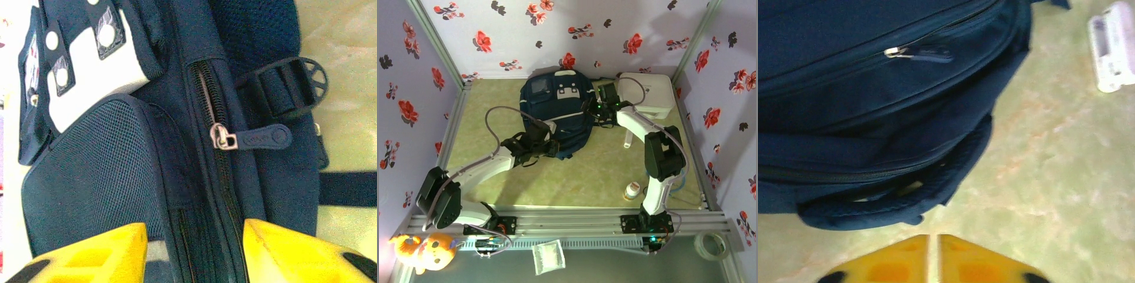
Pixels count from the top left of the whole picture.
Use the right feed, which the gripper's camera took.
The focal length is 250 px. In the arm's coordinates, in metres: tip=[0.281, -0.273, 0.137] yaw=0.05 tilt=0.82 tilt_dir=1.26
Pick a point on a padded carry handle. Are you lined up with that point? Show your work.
Padded carry handle: at (886, 201)
Spot straight below the gripper: (893, 223)
Gap right in the image ≈ -0.004 m
Gap up in the image ≈ 0.015 m
Image right, in the arm's axes = (cos(yaw), sin(yaw)) = (cos(0.05), sin(0.05)) = (0.999, 0.050)
Image up, in the arm's axes = (-sin(yaw), cos(yaw)) = (-0.050, 0.999)
Move = gap right · image right + gap up · image up = -0.004 · (0.999, 0.050) + 0.015 · (-0.050, 0.999) = (-0.005, 0.015) m
New position = tip + move = (0.281, -0.273) + (-0.005, 0.015) = (0.276, -0.258) m
Length of the move = √((-0.005)² + 0.015²) = 0.016 m
Lined up (within 0.02 m)? 0.016 < 0.02, so yes
